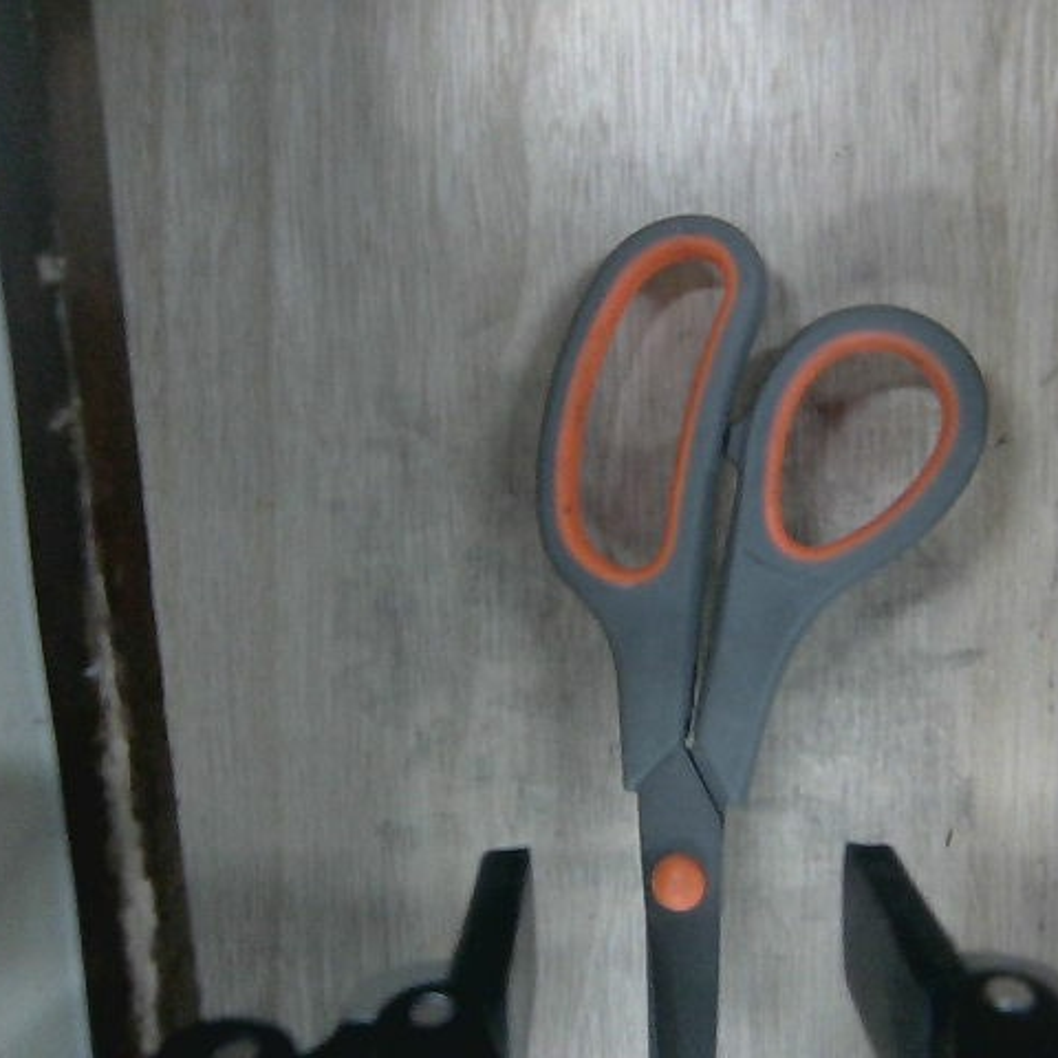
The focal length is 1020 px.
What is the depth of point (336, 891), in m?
0.216
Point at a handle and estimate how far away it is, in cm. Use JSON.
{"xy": [642, 605], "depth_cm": 19.5}
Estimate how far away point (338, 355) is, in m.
0.201
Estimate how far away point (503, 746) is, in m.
0.209
